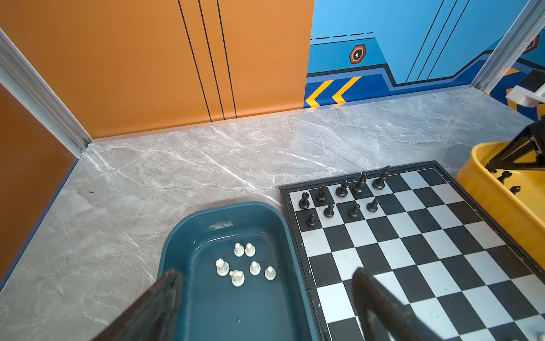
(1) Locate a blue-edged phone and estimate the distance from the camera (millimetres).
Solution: I don't see any blue-edged phone in this image.
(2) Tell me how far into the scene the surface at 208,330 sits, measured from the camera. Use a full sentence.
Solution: In this image, the depth of the surface at 208,330 is roughly 245 millimetres.
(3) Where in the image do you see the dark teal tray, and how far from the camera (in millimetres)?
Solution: 175,238, 262 millimetres
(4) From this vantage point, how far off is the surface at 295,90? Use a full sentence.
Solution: The surface at 295,90 has a depth from the camera of 546 millimetres.
